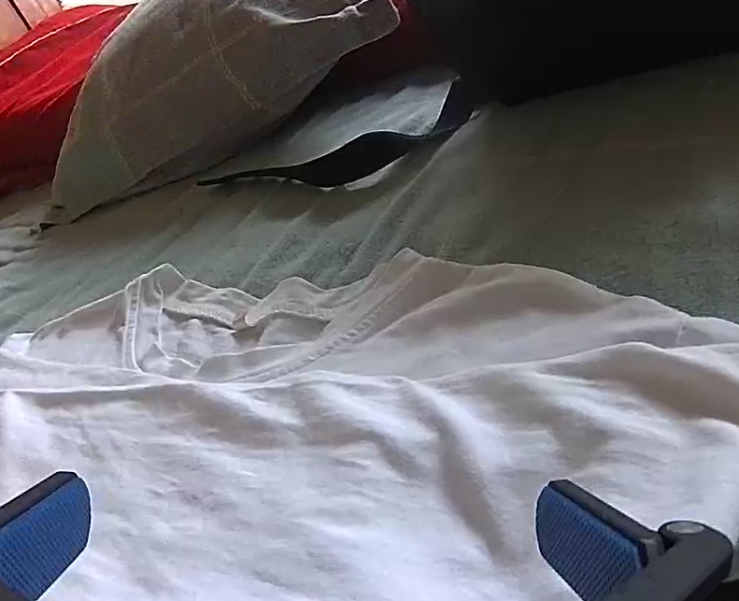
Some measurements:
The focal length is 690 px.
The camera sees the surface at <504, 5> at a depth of 36.7 cm.
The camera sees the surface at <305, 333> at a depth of 30.3 cm.
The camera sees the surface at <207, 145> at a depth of 60.0 cm.
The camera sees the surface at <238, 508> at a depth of 21.5 cm.
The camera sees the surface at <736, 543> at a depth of 14.6 cm.
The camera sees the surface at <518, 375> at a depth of 21.4 cm.
